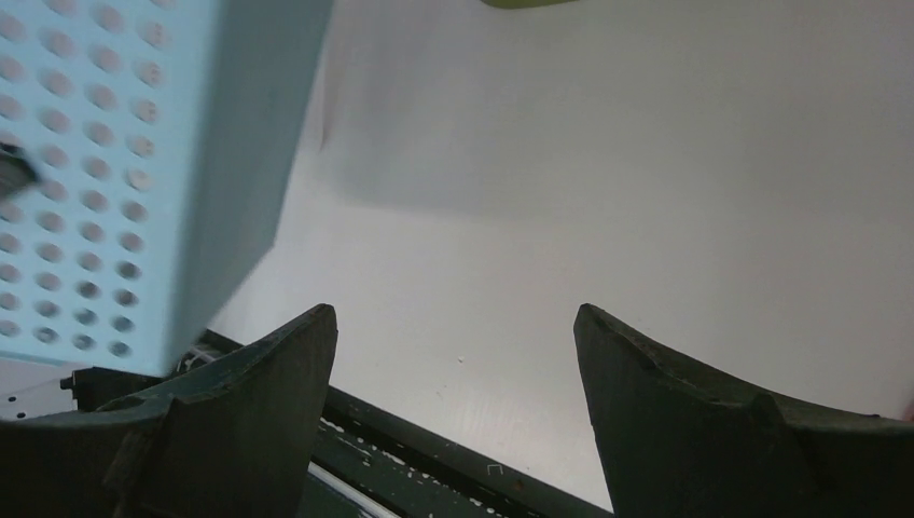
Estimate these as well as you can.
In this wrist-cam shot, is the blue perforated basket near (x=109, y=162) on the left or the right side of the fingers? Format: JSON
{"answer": "left"}
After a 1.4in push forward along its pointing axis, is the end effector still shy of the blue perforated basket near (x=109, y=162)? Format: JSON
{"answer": true}
